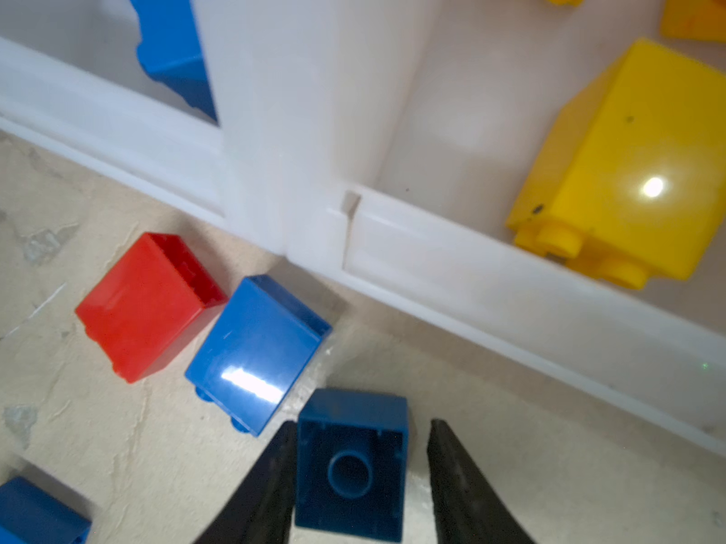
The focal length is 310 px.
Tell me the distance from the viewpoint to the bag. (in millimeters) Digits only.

not in this picture

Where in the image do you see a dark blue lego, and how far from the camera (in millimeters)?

(351,466), 95 millimetres

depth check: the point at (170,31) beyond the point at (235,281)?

no

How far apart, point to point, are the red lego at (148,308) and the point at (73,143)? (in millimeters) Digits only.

50

